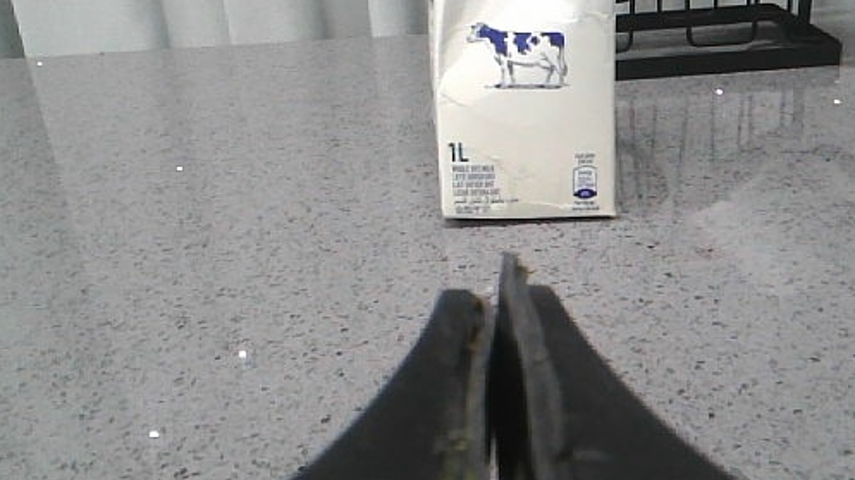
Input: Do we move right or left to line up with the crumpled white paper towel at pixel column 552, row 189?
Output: No crumpled white paper towel in view, so I can't say.
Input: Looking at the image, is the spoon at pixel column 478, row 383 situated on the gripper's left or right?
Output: No spoon in view, so I can't say.
Input: Is the tool tip left of the carton at pixel column 523, row 2?
Output: yep
